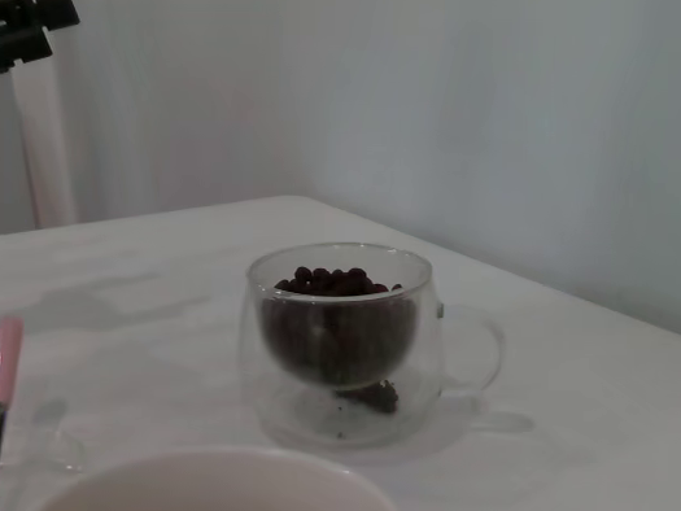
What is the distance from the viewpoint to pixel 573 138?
501mm

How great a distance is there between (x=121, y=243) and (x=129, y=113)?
0.437 m

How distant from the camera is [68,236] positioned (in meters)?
0.693

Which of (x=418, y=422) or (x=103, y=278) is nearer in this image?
(x=418, y=422)

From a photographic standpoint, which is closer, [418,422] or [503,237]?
[418,422]

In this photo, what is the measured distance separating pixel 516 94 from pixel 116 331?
0.994 feet

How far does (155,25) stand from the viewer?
0.929 m

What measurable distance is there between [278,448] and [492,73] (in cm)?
31.3

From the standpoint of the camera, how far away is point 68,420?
38.3 cm

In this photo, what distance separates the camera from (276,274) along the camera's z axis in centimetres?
37.5

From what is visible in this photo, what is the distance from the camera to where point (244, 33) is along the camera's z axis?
2.560 feet

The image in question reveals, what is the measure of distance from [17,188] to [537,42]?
1.038 meters

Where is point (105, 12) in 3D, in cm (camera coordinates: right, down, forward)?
(-30.5, -31.6, 103.5)

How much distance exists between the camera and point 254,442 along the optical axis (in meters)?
0.358

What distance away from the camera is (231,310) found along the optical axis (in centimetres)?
51.5

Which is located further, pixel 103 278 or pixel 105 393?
pixel 103 278

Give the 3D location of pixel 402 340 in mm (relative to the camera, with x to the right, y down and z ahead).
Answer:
(27, 37, 344)

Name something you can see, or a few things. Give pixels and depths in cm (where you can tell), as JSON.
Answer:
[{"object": "pink spoon", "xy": [3, 384], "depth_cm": 37.0}, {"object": "glass", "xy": [339, 345]}]
